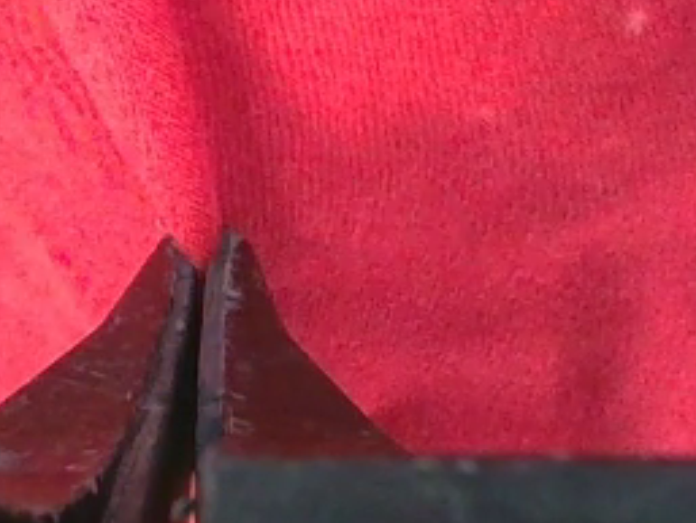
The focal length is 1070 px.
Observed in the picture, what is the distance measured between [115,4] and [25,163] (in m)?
0.034

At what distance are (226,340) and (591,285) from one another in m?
0.076

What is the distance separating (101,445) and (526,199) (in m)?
0.091

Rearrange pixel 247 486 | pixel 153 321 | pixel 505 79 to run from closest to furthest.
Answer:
pixel 247 486 < pixel 153 321 < pixel 505 79

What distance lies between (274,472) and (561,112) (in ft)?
0.401

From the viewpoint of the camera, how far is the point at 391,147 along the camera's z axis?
152 mm

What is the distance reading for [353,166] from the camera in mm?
153

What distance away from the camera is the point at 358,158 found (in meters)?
0.152

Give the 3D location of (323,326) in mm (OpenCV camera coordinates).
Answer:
(-4, 9, 164)

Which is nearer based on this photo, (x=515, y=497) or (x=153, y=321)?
(x=515, y=497)

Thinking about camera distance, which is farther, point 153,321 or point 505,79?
point 505,79

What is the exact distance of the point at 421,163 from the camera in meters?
0.153

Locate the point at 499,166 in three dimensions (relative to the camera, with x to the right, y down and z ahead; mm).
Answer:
(21, -14, 153)

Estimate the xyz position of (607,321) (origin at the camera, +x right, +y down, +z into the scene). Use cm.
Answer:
(3.9, 0.8, 16.6)

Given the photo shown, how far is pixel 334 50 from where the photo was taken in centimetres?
14.5

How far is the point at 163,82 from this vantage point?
0.479 feet

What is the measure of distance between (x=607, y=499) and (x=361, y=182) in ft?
0.397

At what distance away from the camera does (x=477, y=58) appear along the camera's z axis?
5.75 inches

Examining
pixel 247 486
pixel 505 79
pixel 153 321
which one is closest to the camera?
pixel 247 486

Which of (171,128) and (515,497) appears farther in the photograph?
(171,128)

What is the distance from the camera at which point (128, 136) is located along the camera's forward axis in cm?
15.0

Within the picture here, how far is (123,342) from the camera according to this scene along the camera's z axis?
102 mm

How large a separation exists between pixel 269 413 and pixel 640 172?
0.086 metres
